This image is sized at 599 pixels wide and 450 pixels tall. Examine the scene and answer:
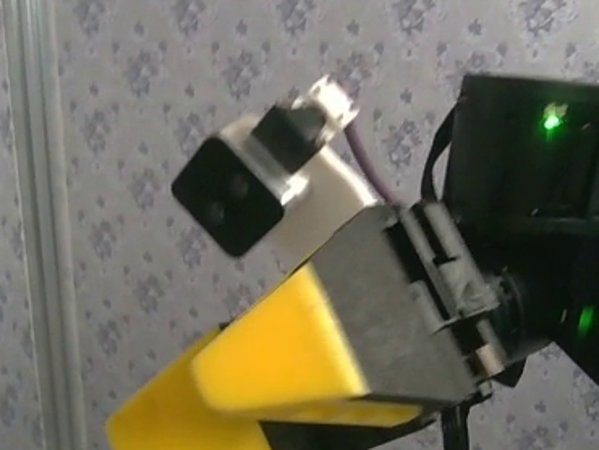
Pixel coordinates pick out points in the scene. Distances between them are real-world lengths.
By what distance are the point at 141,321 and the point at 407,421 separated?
0.652m

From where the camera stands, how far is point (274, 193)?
228 millimetres

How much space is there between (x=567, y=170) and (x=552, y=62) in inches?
16.61

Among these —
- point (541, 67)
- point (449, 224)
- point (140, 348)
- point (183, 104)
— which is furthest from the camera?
point (140, 348)

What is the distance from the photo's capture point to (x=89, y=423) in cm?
83.4

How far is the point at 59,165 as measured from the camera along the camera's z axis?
75.0cm

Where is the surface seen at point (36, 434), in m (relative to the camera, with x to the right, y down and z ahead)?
(-0.347, 0.275, 0.790)

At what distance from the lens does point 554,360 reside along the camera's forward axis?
68.6 cm

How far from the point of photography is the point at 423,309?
0.178 metres

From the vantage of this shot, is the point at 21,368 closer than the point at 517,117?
No

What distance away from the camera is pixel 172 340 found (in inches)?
30.73

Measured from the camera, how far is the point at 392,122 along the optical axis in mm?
673

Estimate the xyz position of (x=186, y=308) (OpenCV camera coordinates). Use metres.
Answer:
(-0.138, 0.102, 0.766)

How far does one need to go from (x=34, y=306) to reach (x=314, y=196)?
63.8cm

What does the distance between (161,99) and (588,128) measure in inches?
21.43

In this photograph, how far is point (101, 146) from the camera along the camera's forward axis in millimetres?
741

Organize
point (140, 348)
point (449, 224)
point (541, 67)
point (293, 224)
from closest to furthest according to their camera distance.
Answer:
point (449, 224) < point (293, 224) < point (541, 67) < point (140, 348)

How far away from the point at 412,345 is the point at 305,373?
33 millimetres

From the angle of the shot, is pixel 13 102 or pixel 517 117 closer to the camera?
pixel 517 117

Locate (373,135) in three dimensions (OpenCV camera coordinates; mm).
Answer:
(75, -92, 680)

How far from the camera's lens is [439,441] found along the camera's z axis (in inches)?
28.94

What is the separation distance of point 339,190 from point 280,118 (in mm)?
34

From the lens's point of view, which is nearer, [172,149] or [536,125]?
[536,125]
